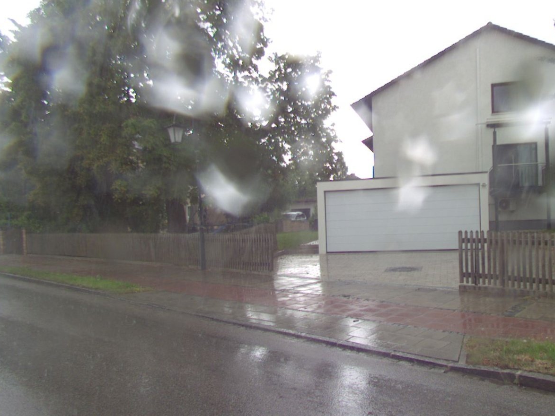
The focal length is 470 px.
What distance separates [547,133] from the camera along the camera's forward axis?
18.3m

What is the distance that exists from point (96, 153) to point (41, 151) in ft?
15.8

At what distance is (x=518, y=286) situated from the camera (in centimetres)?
778

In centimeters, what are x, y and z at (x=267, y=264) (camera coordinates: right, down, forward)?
(-23, 143, 1243)

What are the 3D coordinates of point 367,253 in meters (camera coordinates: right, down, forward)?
(3.26, 1.59, 16.58)

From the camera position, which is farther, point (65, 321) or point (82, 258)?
point (82, 258)

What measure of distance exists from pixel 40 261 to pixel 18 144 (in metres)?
5.19

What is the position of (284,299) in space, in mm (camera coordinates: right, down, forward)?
(152, 1715, 9118)

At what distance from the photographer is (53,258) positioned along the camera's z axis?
77.1 ft

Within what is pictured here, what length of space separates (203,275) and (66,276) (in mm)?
4060

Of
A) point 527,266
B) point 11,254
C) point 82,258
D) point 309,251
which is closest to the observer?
point 527,266

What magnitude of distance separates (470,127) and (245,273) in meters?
13.7

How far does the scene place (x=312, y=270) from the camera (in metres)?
13.3

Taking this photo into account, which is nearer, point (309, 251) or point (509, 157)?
point (309, 251)

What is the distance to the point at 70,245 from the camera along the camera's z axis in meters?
22.1

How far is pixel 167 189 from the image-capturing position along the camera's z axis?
61.1 ft

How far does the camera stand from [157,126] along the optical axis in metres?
19.1

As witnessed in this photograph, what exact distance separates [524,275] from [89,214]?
1947 centimetres

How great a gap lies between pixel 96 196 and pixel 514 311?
19.7m

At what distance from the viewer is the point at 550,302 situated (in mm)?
7179

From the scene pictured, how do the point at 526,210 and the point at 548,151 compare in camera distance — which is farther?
the point at 526,210

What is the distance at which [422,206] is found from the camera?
1604 centimetres

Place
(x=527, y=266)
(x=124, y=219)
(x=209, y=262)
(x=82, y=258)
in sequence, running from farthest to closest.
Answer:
(x=124, y=219)
(x=82, y=258)
(x=209, y=262)
(x=527, y=266)
